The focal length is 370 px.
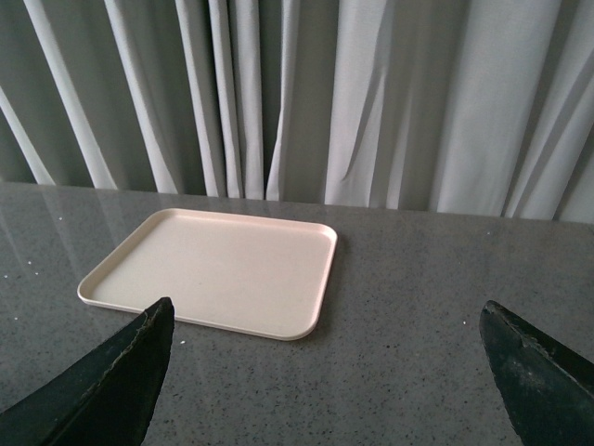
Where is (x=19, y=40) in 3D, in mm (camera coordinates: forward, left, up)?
(603, 458, 308)

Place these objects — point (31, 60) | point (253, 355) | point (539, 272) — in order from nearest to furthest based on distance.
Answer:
point (253, 355) → point (539, 272) → point (31, 60)

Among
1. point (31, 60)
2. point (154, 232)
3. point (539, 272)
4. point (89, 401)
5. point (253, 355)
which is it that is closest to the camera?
point (89, 401)

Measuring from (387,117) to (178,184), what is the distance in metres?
0.396

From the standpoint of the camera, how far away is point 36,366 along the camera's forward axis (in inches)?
14.62

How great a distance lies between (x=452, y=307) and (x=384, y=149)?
0.252 metres

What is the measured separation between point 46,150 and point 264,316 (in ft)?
1.891

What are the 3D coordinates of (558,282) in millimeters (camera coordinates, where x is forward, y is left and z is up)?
(463, -330, -70)

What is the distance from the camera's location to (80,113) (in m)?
0.623

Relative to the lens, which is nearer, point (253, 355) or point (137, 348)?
point (137, 348)

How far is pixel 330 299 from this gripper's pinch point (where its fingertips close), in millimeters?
354

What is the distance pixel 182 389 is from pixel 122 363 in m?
0.311

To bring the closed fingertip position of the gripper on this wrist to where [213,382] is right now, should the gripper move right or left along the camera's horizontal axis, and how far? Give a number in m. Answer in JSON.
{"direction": "left", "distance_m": 0.089}

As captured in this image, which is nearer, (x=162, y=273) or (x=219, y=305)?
(x=219, y=305)

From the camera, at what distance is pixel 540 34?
42.9 centimetres

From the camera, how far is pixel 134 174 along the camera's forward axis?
719 mm

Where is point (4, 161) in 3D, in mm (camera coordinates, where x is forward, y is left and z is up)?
(735, 589, 133)

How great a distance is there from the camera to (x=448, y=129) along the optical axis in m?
0.547

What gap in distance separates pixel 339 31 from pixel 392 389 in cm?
43.5

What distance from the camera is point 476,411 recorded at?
324 millimetres

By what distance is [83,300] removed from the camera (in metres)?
0.441

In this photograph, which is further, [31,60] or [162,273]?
[31,60]

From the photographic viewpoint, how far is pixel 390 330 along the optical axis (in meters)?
0.404

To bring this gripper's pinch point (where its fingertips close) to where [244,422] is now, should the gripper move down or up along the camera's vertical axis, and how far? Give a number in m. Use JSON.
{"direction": "down", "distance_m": 0.147}

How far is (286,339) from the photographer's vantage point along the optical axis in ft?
1.289

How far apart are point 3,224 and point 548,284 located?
826 mm

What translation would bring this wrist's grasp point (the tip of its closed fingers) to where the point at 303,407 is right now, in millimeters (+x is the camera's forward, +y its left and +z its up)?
(231, 3, -139)
